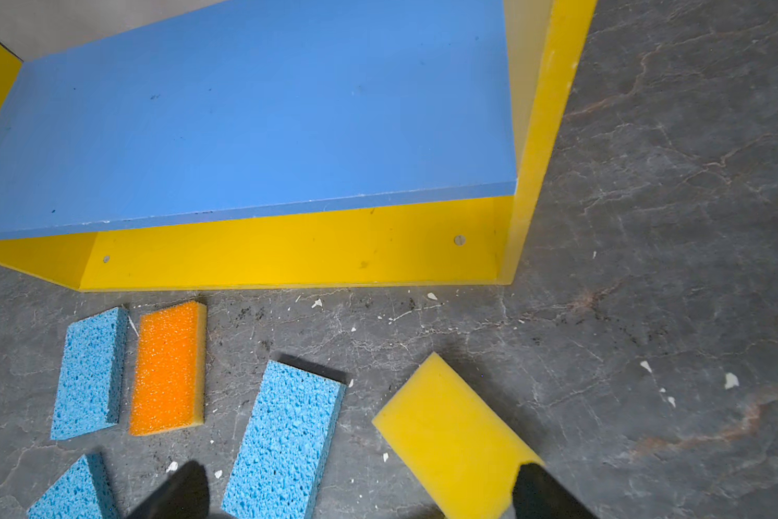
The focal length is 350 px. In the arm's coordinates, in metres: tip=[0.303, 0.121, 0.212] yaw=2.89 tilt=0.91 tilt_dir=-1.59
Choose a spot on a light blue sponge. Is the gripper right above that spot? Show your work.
Light blue sponge: at (283, 452)
Spot straight below the gripper: (426, 452)
Offset right in the picture ≈ -0.121 m
Offset up in the picture ≈ 0.000 m
Picture right, in the arm's axes = (cos(yaw), sin(yaw)) = (cos(2.89), sin(2.89)) = (-0.969, 0.249)
Picture up, in the arm's axes = (-sin(yaw), cos(yaw)) = (-0.249, -0.969)
Move = offset right × picture right + offset up × picture up = -0.121 × (-0.969, 0.249) + 0.000 × (-0.249, -0.969) = (0.117, -0.030) m
Goal = tip + move = (0.303, 0.121) + (0.117, -0.030) = (0.420, 0.091) m
Length of the move = √(0.117² + (-0.030)²) = 0.121 m
Lined up (within 0.02 m)? 0.121 ≥ 0.02, so no
